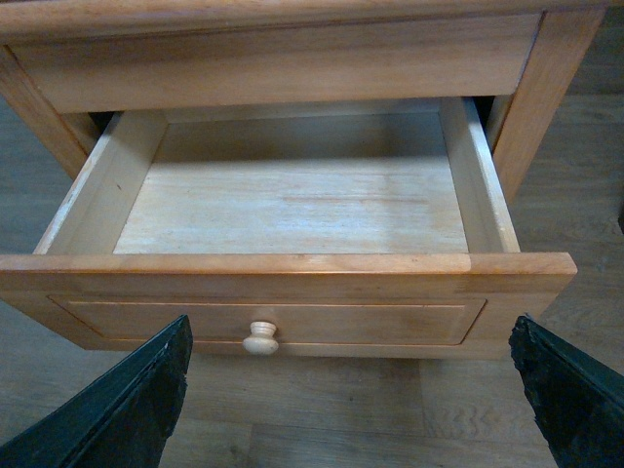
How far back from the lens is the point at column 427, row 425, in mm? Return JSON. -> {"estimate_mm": 518}
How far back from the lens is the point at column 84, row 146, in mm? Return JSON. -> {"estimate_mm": 360}
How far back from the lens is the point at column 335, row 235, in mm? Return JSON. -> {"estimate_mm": 359}
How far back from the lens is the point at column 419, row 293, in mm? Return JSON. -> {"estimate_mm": 226}
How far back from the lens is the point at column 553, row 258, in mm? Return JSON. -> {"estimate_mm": 206}
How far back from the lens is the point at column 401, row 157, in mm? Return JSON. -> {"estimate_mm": 407}
